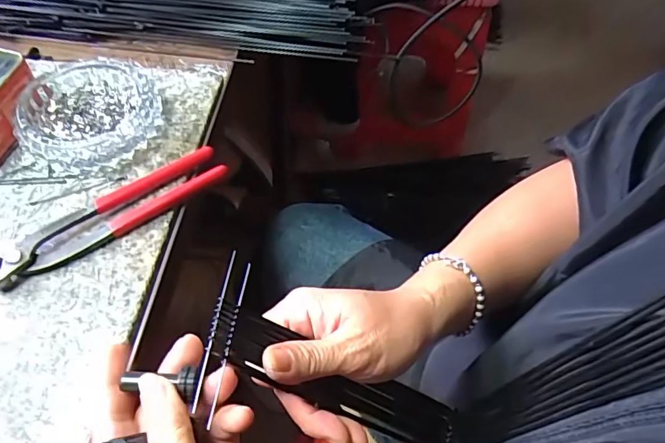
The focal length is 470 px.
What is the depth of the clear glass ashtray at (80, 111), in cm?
42.0
